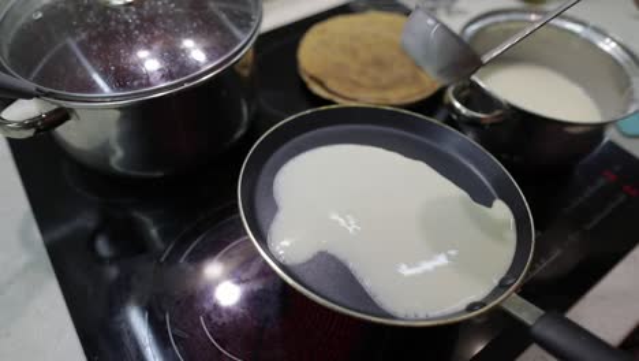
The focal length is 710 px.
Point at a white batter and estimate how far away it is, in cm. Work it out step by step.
Position in the image: (392, 227)
Edge pixels: (275, 183), (504, 271)
Span in pixels = sqrt((504 - 275)^2 + (271 - 183)^2) = 245 px
Physical span: about 21.0 cm
Depth = focal length * physical span / span in pixels = 710 * 21.0 / 245 = 60.9 cm
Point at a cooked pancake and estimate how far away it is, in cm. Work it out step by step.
Position in the image: (362, 60)
Edge pixels: (301, 44), (437, 85)
Span in pixels = sqrt((437 - 301)^2 + (85 - 44)^2) = 142 px
Physical span: about 16.7 cm
Depth = focal length * physical span / span in pixels = 710 * 16.7 / 142 = 83.5 cm
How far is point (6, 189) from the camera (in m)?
0.731
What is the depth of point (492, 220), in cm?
62.2
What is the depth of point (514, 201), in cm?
63.1
